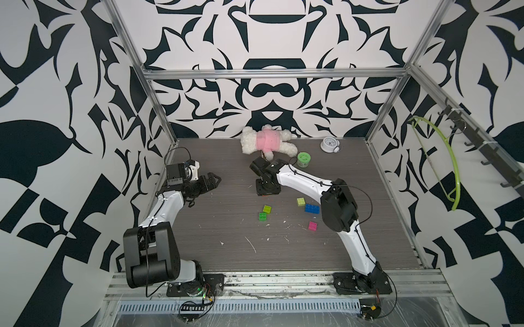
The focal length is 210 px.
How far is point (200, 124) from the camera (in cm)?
119.1
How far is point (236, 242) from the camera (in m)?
0.857
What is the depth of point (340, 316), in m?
0.698
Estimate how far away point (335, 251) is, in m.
0.837
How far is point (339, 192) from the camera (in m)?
0.605
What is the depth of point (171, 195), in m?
0.595
